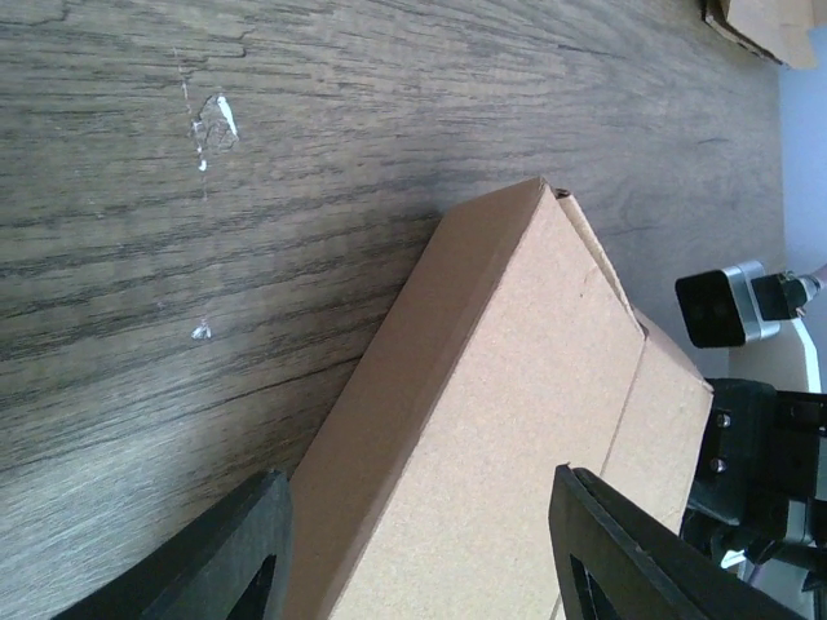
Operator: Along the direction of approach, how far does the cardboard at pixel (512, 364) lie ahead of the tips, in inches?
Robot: Approx. 2.4 in.
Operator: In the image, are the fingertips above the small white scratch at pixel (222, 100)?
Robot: No.
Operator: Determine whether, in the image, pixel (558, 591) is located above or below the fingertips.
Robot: Pixel (558, 591) appears below the fingertips in the image.
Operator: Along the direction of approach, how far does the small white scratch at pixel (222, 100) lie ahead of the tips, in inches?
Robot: Approx. 3.5 in.
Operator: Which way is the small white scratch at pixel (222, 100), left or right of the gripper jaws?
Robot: From what I can see, left.
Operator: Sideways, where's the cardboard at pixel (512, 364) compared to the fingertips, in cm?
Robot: 2.7 cm to the right or so.
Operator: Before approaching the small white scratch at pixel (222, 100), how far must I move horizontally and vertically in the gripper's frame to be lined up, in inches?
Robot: The gripper should go 2.3 in to the left and 2.6 in up.
